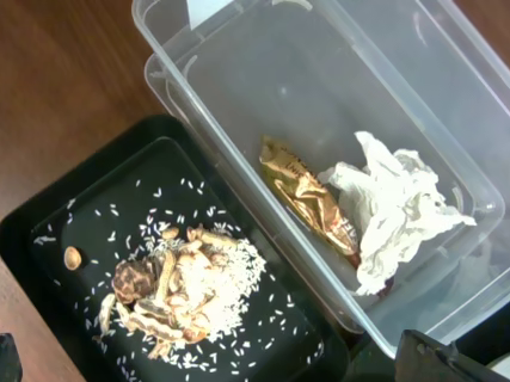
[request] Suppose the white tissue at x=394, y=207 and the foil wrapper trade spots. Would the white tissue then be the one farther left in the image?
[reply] yes
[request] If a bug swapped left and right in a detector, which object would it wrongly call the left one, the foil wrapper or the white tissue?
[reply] the white tissue
